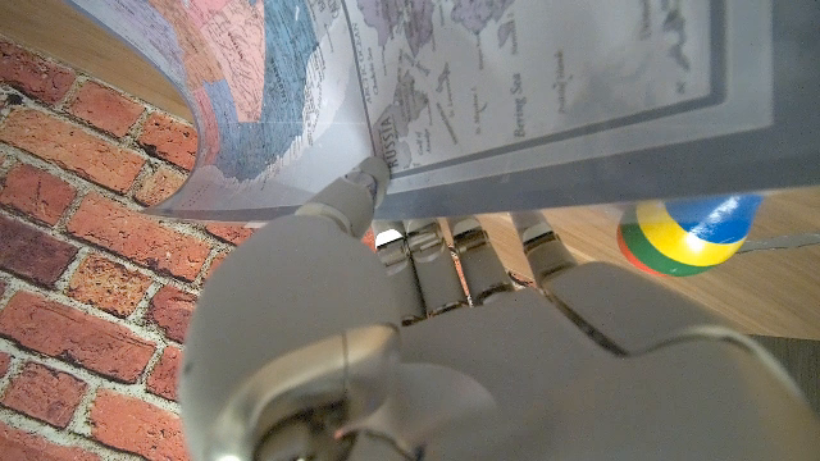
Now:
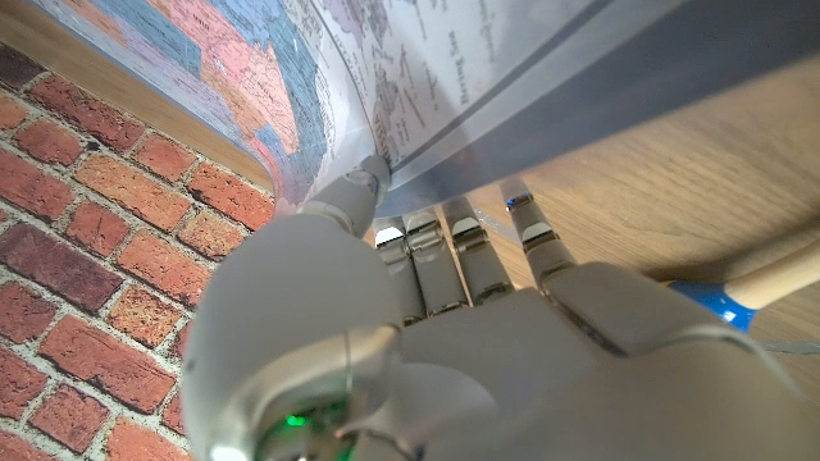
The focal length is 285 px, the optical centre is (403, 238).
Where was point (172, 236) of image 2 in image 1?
[128, 197]
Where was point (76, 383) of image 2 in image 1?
[44, 360]
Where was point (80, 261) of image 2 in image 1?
[22, 232]
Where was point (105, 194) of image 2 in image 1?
[40, 154]
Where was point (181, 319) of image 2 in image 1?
[152, 285]
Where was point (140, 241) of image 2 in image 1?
[91, 205]
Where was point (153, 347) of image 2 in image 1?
[125, 317]
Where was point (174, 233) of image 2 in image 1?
[130, 194]
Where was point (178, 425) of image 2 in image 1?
[166, 391]
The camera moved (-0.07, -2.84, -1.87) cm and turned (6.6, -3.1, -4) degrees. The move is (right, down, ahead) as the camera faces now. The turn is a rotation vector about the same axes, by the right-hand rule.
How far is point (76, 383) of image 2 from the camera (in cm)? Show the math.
In image 1: (44, 360)
Lens distortion: small, but non-square pixels can throw off triangulation
Depth: about 39.1 cm
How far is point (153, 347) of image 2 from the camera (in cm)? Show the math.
In image 1: (125, 317)
Lens distortion: small, but non-square pixels can throw off triangulation
Depth: about 41.6 cm
